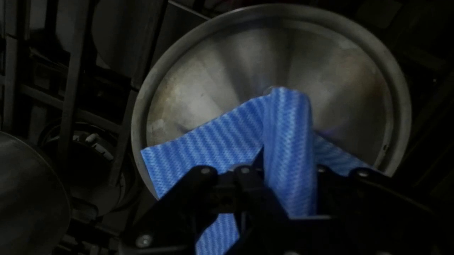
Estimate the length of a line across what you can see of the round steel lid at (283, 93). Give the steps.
True span ~ 18.5 cm
Edge pixels: (134, 107), (406, 83)
Span in the image = sqrt((406 - 134)**2 + (107 - 83)**2) = 273 px
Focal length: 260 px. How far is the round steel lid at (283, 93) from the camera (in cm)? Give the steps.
Distance = focal length * true span / span in the image = 260 * 18.5 / 273 = 17.6 cm
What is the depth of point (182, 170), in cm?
17.0
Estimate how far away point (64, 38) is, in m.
0.227
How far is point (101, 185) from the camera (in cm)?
28.0
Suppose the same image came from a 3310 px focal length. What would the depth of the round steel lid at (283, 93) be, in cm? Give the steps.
Distance = focal length * true span / span in the image = 3310 * 18.5 / 273 = 224.3 cm
